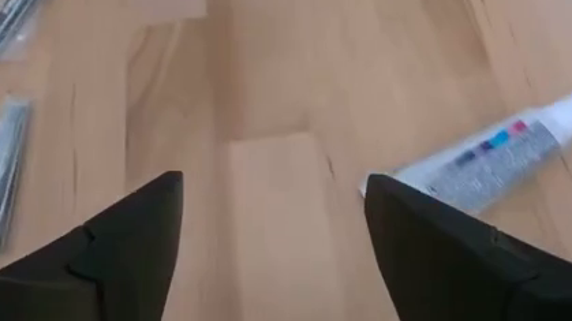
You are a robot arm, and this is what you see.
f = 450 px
**After rotating this photo by 180 degrees, is the white cap at <571, 115> to the left or right of the white toothpaste tube?**
left

**If this photo were flipped top to bottom, would the white cap at <571, 115> appear to the right or left of the white toothpaste tube?**
right

**If the photo were rotated 90 degrees clockwise, which would be further right: the white toothpaste tube or the white cap at <571, 115>?**
the white cap

**If y increases upward from the bottom of the image, is the y of the white toothpaste tube minus the y of the white cap at <571, 115> negative or positive?**
negative

